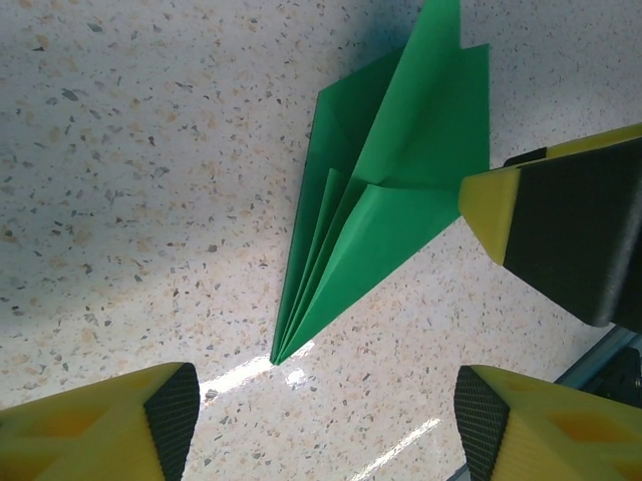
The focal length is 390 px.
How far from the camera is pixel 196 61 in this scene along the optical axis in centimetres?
15.8

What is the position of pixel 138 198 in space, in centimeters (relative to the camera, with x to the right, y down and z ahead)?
(-6.9, -1.6, 14.8)

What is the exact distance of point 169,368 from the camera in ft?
0.273

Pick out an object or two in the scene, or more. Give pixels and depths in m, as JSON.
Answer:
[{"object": "plane", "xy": [385, 200], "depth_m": 0.195}]

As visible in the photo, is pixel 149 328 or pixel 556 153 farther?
pixel 556 153

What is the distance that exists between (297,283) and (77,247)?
0.296 feet

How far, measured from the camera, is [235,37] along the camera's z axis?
0.166m

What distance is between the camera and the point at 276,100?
0.178 meters

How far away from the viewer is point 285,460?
187 millimetres

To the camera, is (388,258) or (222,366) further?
(388,258)

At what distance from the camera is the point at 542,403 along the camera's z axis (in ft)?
0.226

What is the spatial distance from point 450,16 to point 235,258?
0.495ft

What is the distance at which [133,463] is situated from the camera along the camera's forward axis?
64 mm

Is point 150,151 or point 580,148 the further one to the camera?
point 580,148

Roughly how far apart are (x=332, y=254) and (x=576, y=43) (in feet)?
1.013

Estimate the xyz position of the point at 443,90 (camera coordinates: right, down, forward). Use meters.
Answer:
(0.067, -0.081, 0.211)

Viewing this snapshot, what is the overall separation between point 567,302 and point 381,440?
14.1cm

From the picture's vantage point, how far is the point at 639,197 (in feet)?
0.348
